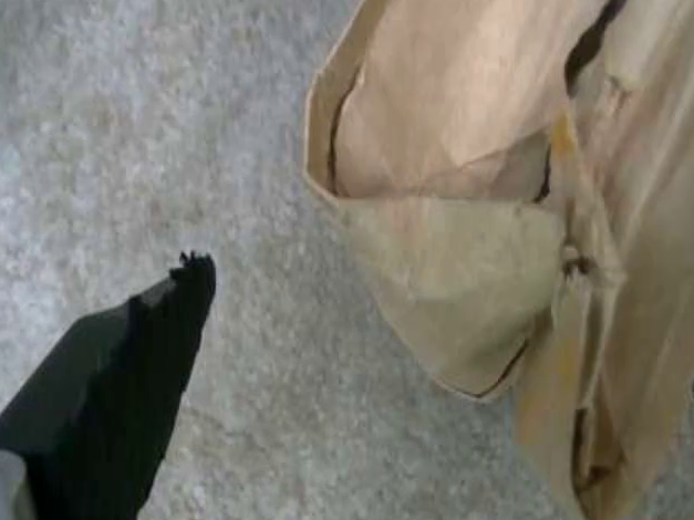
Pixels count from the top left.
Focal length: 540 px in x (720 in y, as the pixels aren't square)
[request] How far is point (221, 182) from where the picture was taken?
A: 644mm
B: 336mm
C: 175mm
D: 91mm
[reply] C
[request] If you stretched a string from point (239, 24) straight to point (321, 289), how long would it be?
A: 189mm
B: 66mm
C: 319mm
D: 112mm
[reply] B
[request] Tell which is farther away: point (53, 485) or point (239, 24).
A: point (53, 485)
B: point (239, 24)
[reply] B
